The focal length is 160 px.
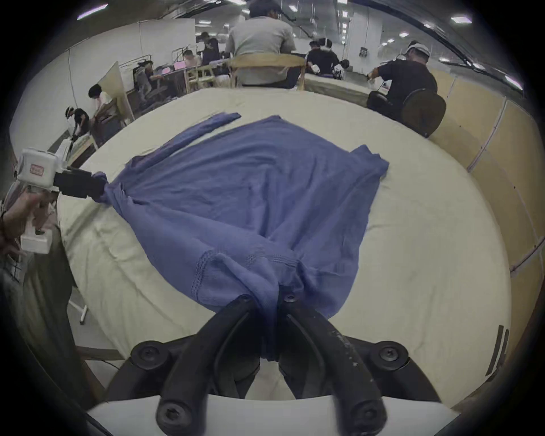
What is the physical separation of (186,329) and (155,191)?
0.738 ft

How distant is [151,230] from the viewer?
14.1cm

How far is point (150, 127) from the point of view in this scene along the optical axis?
425 millimetres

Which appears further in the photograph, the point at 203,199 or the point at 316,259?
the point at 203,199

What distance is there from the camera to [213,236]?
5.59 inches

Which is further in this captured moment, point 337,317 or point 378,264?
point 378,264

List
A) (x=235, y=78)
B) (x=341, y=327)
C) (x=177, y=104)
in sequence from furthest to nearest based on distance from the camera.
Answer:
1. (x=235, y=78)
2. (x=177, y=104)
3. (x=341, y=327)

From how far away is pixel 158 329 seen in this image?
11.8 centimetres

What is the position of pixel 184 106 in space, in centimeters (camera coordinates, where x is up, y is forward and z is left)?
(51.7, 54.8, 40.7)

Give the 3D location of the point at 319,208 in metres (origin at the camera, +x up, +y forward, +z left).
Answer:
(0.014, 0.213, -0.064)

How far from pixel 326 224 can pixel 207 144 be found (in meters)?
0.30

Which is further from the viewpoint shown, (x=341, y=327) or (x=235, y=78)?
(x=235, y=78)

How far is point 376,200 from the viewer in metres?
0.23

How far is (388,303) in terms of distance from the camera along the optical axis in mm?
137

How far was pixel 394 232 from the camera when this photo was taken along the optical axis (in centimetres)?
19.3

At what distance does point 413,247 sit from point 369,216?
0.292ft

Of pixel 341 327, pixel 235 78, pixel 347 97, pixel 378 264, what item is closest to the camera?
pixel 341 327

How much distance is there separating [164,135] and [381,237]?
1.864ft

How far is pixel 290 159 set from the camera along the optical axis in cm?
27.7

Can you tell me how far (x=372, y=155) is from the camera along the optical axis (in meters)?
0.30

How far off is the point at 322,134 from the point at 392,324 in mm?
400

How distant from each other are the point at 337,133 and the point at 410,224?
11.45 inches

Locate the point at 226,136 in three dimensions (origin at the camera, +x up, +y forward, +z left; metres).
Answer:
(0.188, 0.330, 0.106)
